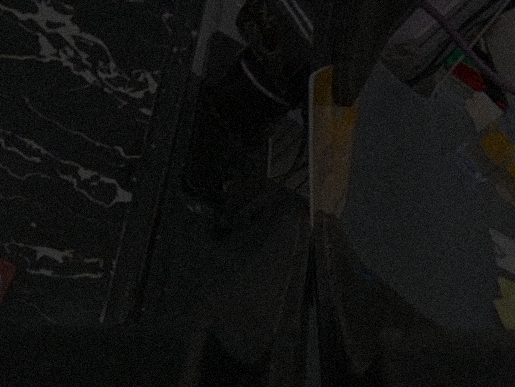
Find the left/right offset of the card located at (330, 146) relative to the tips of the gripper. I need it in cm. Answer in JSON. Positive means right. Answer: {"right_cm": 0.5}
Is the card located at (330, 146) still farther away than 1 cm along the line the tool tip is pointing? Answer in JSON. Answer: {"result": true}
